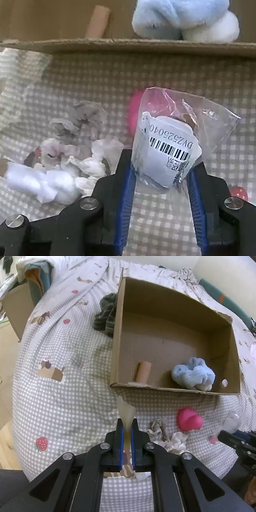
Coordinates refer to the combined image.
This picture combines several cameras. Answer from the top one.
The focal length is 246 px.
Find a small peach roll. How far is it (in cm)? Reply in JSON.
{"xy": [98, 21], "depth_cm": 25.6}
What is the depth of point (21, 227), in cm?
6.1
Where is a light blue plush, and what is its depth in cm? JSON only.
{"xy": [184, 7], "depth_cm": 16.3}
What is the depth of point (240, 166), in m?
0.17
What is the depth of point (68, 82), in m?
0.24
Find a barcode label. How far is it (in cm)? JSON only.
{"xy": [171, 138], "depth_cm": 9.8}
